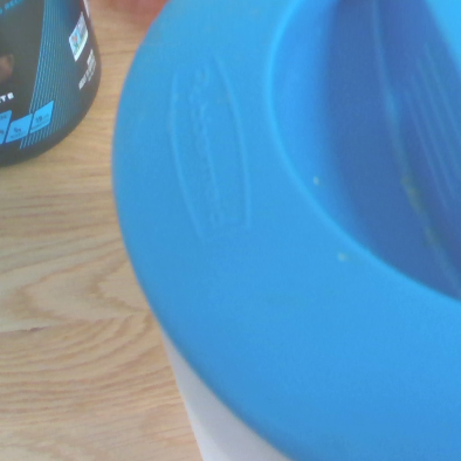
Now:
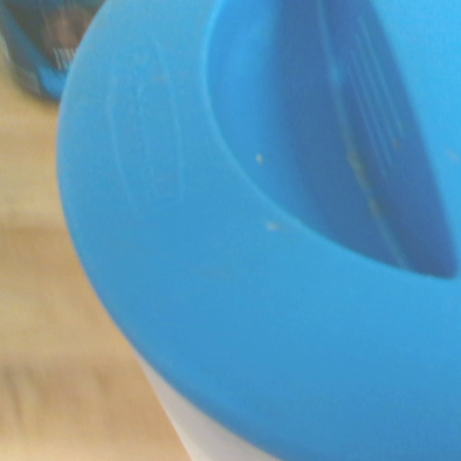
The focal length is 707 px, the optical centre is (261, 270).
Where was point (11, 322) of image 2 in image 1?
out of view
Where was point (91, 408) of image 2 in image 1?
out of view
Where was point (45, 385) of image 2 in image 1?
out of view
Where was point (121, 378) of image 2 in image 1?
out of view
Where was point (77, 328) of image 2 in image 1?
out of view
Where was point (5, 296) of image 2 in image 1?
out of view
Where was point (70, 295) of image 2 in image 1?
out of view
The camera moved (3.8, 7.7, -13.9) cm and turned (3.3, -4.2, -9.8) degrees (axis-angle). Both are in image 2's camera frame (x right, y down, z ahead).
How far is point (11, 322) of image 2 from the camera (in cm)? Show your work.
Match in image 1: out of view, so can't triangulate
Depth by eye: about 43.5 cm
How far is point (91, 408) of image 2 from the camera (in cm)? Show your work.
Match in image 1: out of view, so can't triangulate
Depth by eye: about 41.0 cm
